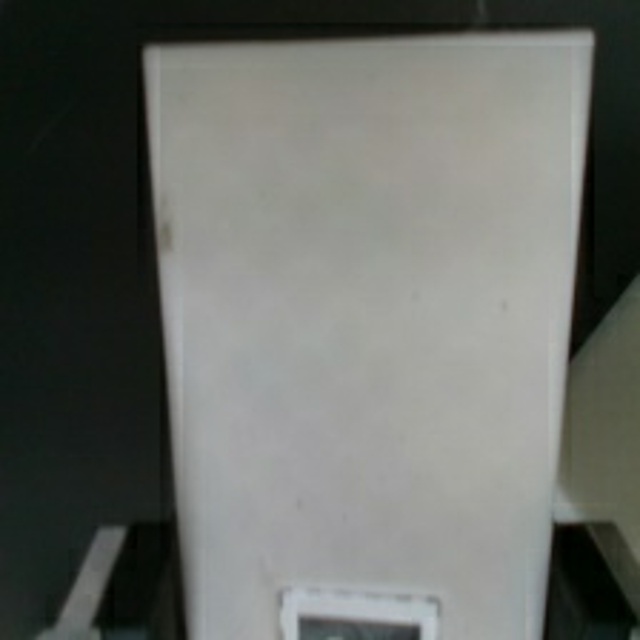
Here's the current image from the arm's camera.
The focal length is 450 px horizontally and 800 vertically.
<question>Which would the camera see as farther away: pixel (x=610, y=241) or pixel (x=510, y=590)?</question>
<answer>pixel (x=610, y=241)</answer>
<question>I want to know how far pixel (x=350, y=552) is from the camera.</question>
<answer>73 mm</answer>
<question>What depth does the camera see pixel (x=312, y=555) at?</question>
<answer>74 mm</answer>
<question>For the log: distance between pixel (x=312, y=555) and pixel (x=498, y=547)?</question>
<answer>29 mm</answer>
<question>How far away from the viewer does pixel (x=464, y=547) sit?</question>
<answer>72 mm</answer>
